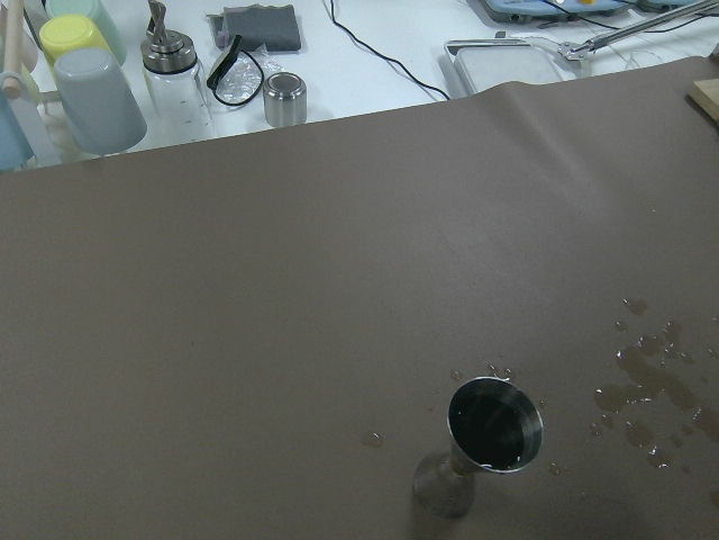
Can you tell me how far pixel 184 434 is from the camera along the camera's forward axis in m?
0.35

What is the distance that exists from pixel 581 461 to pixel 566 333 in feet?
0.34

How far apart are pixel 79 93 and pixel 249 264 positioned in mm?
238

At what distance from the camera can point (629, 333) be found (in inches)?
16.74

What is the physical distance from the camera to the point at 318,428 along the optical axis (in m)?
0.36

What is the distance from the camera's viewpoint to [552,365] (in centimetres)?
40.3

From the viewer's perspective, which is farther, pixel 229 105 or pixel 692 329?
pixel 229 105

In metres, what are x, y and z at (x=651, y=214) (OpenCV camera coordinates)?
(0.283, -0.057, 0.507)

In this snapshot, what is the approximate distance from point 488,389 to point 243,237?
0.27 m

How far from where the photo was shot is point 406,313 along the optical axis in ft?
1.38

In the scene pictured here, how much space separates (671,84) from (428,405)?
0.54m

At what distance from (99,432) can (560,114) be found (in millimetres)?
547

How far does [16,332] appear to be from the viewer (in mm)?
386

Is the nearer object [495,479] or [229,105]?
[495,479]

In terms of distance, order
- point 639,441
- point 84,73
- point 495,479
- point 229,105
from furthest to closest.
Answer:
point 229,105, point 84,73, point 639,441, point 495,479

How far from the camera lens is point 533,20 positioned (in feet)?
2.97

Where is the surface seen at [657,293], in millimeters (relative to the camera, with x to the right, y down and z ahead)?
(257, 17, 451)

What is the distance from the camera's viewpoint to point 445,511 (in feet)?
1.10

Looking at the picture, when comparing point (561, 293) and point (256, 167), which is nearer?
point (561, 293)

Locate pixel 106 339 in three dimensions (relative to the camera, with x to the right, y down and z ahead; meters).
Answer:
(-0.189, 0.049, 0.388)

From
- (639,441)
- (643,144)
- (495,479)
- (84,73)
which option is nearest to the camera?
(495,479)

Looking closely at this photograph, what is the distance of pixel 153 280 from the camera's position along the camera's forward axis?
0.42 m

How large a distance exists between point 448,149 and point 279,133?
0.577 feet
